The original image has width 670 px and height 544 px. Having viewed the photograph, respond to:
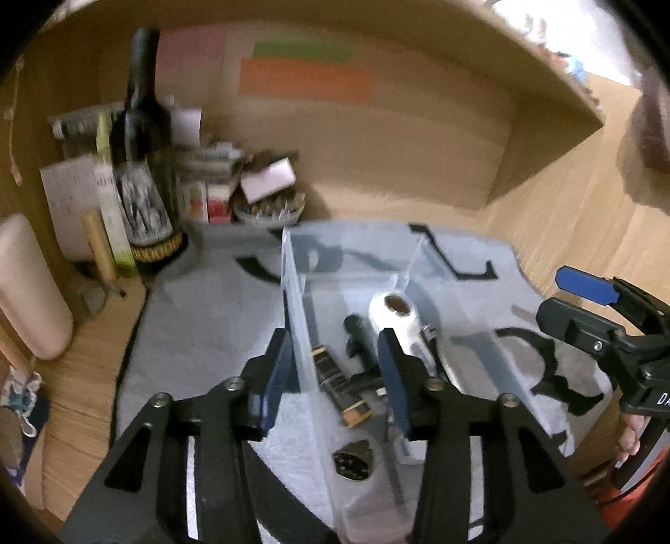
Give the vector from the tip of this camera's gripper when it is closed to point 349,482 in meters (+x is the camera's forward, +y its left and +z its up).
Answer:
(0.009, -0.012, -0.121)

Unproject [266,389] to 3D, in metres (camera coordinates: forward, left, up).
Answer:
(0.077, 0.023, -0.040)

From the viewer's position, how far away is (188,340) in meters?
0.211

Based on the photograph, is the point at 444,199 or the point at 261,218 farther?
the point at 444,199

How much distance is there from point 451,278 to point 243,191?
0.937ft

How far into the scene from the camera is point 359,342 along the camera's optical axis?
0.761 feet

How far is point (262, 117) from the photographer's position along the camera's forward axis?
331 mm

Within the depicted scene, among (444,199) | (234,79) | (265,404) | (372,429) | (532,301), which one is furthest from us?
(444,199)

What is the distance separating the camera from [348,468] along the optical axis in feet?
0.444

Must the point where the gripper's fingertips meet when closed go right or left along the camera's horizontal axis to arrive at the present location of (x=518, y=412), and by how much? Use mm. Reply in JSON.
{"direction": "right", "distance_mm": 57}

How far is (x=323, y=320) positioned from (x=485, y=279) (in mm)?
292

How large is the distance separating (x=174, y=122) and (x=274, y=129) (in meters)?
0.174

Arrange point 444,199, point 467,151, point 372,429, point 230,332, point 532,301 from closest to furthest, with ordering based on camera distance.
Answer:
point 372,429, point 230,332, point 532,301, point 467,151, point 444,199

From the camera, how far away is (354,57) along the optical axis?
11.42 inches

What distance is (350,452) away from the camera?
0.462 ft

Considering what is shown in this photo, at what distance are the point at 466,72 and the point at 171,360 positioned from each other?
59.8 cm

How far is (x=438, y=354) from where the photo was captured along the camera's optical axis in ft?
0.742

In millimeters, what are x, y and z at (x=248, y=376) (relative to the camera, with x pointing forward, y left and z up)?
(85, 31, -39)

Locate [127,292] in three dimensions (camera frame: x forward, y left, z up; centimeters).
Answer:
(24.4, 26.1, -2.7)

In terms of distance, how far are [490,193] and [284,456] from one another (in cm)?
59.9

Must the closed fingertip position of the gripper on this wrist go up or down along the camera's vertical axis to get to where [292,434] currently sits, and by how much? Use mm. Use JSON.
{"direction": "down", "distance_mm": 92}

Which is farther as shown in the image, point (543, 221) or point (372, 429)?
point (543, 221)

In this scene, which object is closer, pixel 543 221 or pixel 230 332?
pixel 230 332

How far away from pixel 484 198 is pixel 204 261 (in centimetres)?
56.4

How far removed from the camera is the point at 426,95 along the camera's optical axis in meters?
0.343

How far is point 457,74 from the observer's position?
314 millimetres

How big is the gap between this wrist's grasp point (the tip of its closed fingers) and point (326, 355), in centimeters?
9.6
